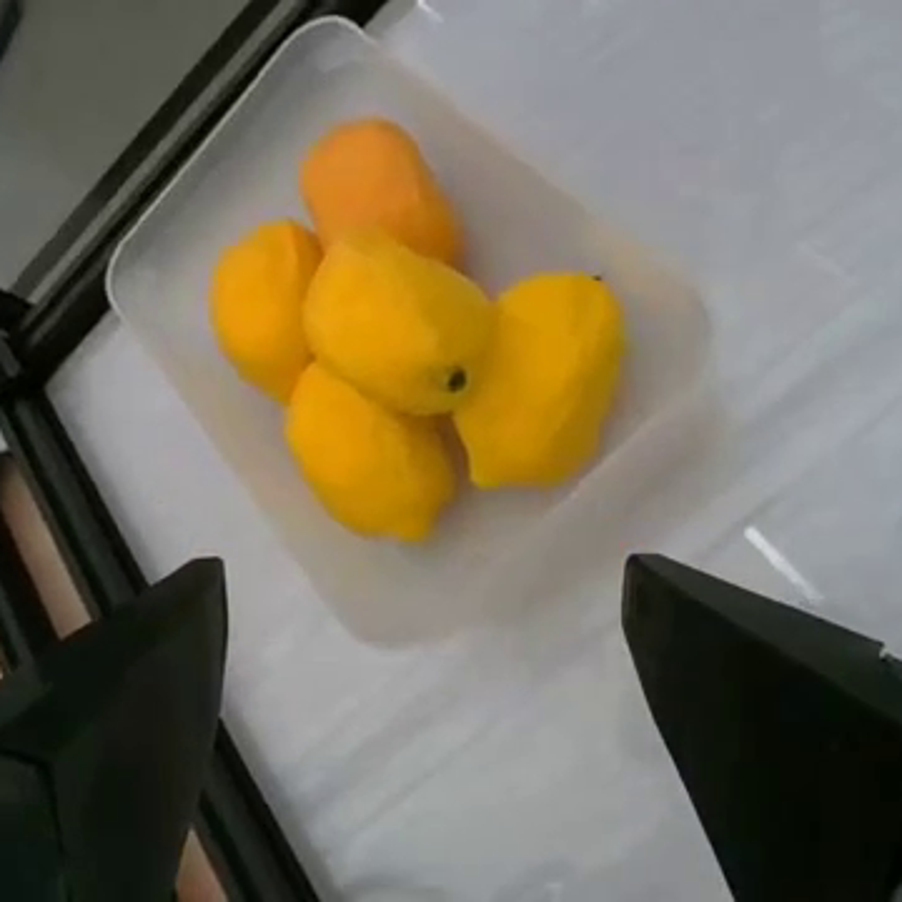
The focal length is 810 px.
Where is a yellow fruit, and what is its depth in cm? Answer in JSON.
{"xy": [369, 449], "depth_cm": 25.3}
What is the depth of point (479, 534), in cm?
28.1
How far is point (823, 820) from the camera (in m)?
0.07
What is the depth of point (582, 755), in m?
0.25
